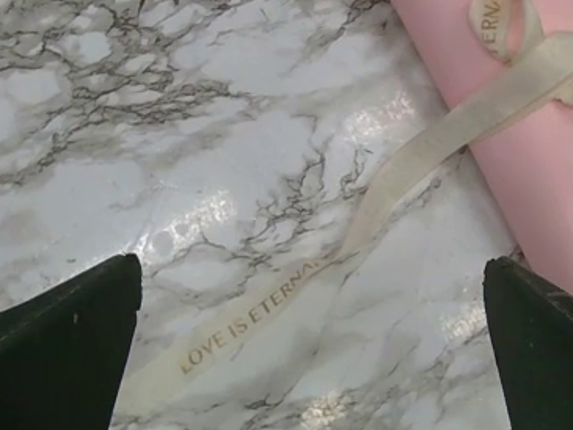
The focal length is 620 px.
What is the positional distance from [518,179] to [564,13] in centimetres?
10.3

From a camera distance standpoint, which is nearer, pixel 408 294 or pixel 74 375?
pixel 74 375

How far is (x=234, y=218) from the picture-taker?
0.407 m

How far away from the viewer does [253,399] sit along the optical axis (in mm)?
400

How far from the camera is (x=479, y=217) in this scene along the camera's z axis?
417mm

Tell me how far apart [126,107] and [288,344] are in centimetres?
18.7

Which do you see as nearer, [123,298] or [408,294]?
[123,298]

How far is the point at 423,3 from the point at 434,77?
0.049 metres

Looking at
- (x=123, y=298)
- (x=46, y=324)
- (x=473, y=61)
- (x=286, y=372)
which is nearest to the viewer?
(x=46, y=324)

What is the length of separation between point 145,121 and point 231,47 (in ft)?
0.249

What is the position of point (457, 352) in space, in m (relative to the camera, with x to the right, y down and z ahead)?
(0.115, 0.092, 0.409)

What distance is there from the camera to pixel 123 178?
1.329ft

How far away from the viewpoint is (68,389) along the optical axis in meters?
0.115

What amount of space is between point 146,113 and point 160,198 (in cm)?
5.7

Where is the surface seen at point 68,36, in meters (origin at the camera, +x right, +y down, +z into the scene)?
(-0.143, -0.117, 0.410)

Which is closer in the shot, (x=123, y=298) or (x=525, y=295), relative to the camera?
(x=525, y=295)

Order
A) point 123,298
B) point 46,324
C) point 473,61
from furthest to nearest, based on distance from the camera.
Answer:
point 473,61
point 123,298
point 46,324

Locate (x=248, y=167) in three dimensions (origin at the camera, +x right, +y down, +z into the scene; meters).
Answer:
(-0.024, -0.032, 0.410)

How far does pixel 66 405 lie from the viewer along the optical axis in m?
0.114

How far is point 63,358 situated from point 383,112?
33.7 centimetres

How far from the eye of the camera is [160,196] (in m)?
0.406

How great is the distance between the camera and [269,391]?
40.1 cm

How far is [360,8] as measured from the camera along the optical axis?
422 millimetres
